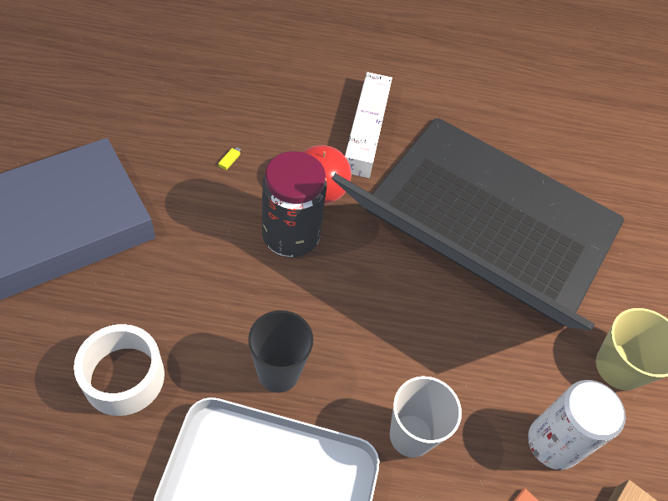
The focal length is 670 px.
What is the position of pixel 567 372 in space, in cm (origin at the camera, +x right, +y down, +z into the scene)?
(29.9, 15.7, 86.5)

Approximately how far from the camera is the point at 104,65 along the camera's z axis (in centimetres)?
108.2

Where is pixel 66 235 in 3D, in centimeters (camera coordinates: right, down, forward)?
(-33.8, -1.8, 85.1)

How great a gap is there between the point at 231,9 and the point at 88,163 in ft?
1.426

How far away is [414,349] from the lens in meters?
0.862

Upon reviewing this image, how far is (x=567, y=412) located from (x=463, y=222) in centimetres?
33.6

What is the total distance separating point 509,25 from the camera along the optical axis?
1235mm

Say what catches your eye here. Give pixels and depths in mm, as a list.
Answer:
- cup (423, 416): 801 mm
- jar (293, 203): 816 mm

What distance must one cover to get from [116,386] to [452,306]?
0.437 m

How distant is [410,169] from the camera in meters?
1.009

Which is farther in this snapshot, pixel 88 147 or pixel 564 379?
pixel 88 147

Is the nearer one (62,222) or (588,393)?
(588,393)

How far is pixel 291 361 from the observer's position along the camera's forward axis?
83.3 cm

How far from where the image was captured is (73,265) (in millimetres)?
867

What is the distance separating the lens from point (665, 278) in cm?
96.0

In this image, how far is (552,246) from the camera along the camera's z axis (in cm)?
95.5

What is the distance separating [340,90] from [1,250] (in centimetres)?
56.4
